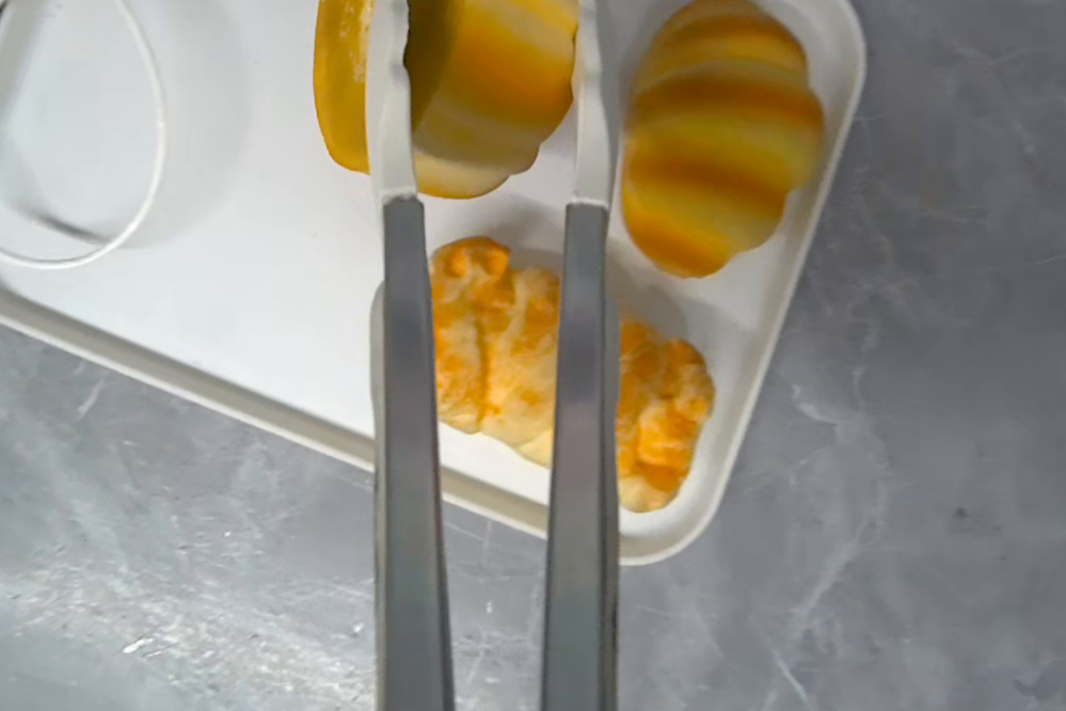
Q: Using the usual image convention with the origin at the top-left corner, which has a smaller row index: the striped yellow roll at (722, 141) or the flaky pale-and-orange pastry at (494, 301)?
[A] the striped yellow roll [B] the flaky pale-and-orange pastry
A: [A]
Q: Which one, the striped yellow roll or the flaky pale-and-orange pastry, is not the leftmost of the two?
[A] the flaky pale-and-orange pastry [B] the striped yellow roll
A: [B]
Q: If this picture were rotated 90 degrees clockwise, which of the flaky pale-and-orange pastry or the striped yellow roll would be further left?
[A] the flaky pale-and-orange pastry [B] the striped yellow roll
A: [A]
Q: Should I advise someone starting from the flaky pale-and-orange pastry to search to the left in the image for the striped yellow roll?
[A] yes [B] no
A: [B]
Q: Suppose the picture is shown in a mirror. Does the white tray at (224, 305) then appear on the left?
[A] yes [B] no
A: [B]
